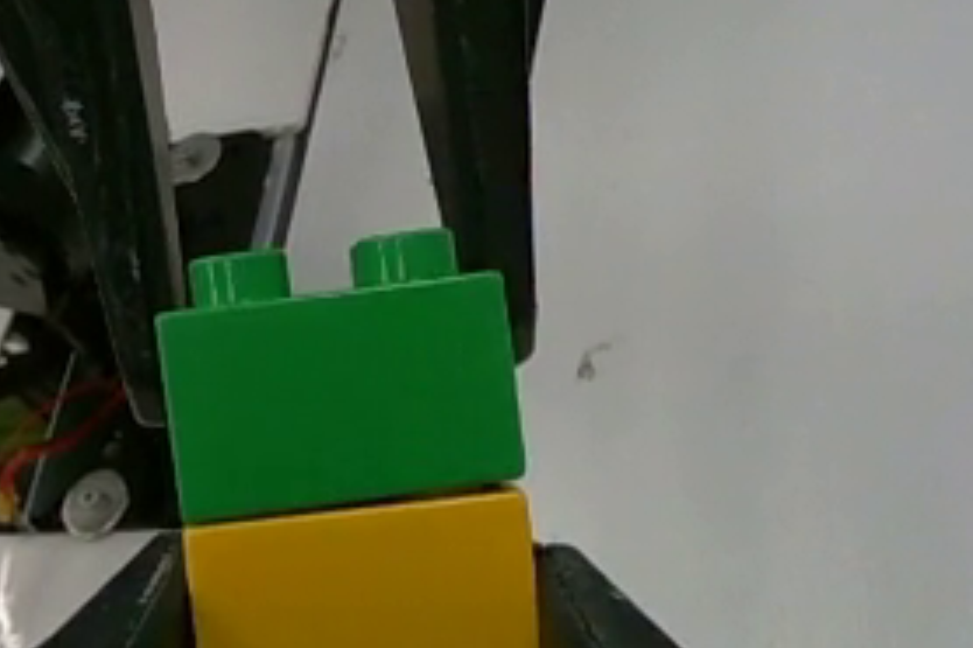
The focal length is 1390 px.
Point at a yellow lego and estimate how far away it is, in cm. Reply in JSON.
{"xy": [383, 607], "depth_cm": 12.5}
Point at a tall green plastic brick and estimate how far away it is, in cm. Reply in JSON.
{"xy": [313, 401], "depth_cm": 12.4}
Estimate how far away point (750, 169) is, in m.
0.520
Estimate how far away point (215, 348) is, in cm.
12.5
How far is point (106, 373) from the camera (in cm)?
57.4
